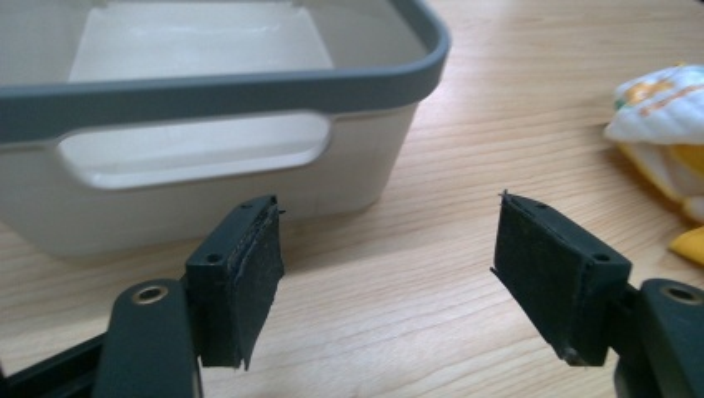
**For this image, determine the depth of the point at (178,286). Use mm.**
68 mm

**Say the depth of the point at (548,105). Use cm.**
28.1 cm

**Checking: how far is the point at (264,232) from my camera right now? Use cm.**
8.7 cm

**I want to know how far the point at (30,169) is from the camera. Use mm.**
113 mm

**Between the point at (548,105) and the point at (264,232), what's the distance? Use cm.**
27.3 cm

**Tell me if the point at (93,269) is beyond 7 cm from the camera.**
yes

